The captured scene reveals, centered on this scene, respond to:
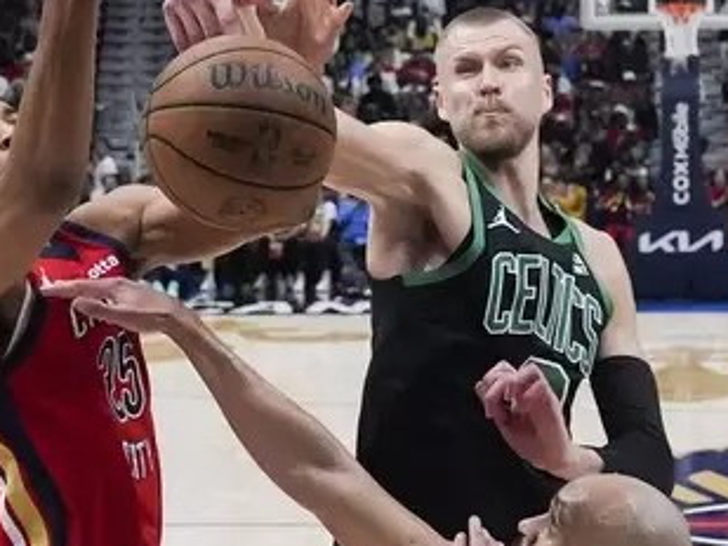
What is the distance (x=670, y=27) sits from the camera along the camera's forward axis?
14259mm

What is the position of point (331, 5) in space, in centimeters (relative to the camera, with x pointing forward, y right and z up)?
(272, -5, 43)

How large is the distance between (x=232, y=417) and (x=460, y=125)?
983 millimetres

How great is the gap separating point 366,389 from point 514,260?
347 millimetres

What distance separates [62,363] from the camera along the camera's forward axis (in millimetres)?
2530

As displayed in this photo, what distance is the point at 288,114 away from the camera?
228cm

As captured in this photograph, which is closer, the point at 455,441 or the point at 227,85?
the point at 227,85

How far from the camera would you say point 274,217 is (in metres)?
2.35

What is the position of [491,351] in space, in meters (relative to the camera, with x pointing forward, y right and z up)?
(2.90, 0.22, -0.13)

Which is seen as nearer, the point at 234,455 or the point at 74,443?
the point at 74,443

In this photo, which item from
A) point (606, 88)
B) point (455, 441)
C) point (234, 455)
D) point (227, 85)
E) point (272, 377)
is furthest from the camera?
point (606, 88)

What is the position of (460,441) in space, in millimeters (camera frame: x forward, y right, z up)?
(2883, 163, -285)

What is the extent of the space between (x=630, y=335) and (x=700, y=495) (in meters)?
3.93

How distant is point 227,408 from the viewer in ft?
7.35

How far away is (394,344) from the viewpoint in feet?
9.64

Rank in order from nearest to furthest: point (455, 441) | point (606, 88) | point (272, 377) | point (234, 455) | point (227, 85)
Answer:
point (227, 85), point (455, 441), point (234, 455), point (272, 377), point (606, 88)

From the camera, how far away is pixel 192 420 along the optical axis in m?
9.14

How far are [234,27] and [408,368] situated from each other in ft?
2.34

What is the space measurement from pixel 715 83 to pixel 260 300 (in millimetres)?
8655

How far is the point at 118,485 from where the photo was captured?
258 centimetres

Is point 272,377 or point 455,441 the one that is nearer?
point 455,441

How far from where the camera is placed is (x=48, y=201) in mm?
2183

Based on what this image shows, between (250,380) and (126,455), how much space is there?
0.45m
